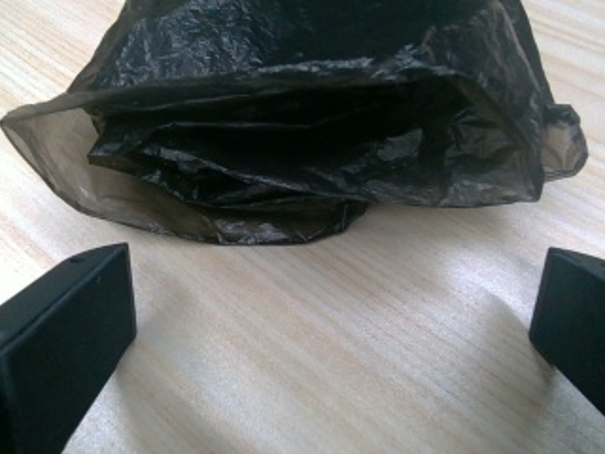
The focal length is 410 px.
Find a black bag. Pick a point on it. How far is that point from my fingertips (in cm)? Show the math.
Where the fingertips would meet: pixel (323, 251), depth: about 11.2 cm
Black bag: pixel (254, 116), depth: about 8.9 cm
Forward = object depth - fingertip depth = 8.9 - 11.2 = -2.3 cm
Right of the fingertips: about -1.7 cm
Down from the fingertips: about -3.1 cm
Straight-line distance = sqrt(forward^2 + right^2 + down^2) = sqrt((-2.3)^2 + (-1.7)^2 + (-3.1)^2) = 4.2 cm
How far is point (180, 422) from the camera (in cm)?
8.9
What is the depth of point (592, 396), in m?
0.071
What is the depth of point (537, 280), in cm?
10.5
